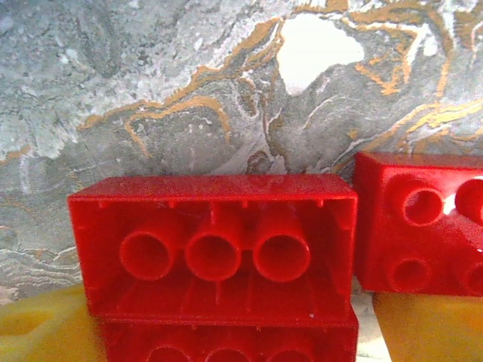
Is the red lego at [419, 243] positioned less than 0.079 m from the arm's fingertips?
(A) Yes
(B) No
(A) Yes
